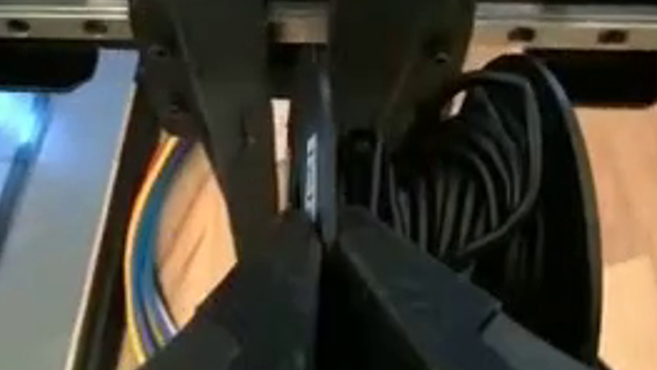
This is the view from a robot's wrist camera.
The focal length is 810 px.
What distance is the point at (176, 61) from the camera at? -> 185 mm
In this image, which is closer: the point at (241, 31) or the point at (141, 356)? -> the point at (241, 31)
For this image, determine the depth of the point at (475, 328). -> 74 mm
Out of the point at (375, 233) and the point at (66, 291), which one is the farther away? -> the point at (66, 291)
Camera-to-point at (246, 246) range? -> 161 mm
